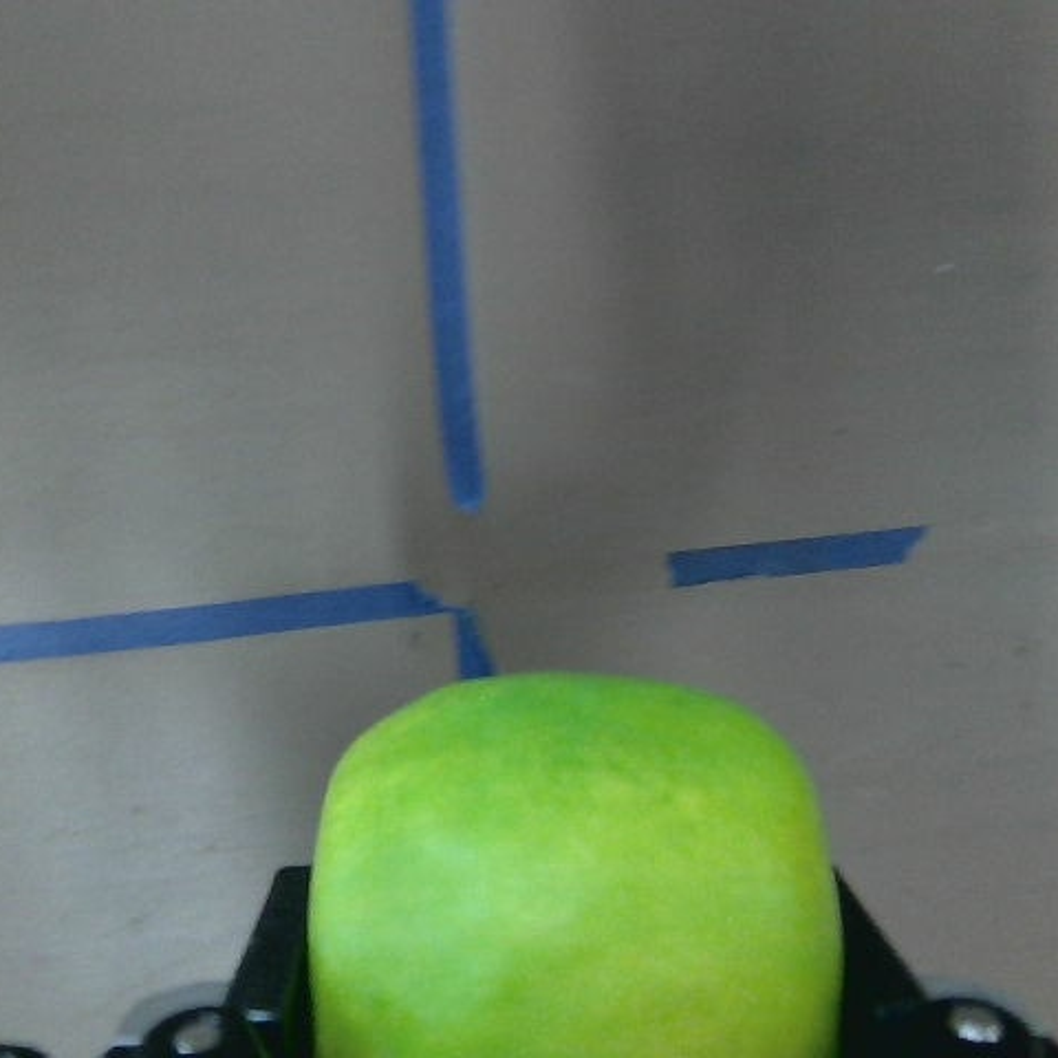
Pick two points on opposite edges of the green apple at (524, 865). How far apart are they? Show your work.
Real span ≈ 6.8 cm
Endpoints: (314, 865), (829, 865)
Apparent span = 829 − 314 = 515 px
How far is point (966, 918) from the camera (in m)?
0.308
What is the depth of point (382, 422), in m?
0.270
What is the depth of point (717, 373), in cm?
27.5
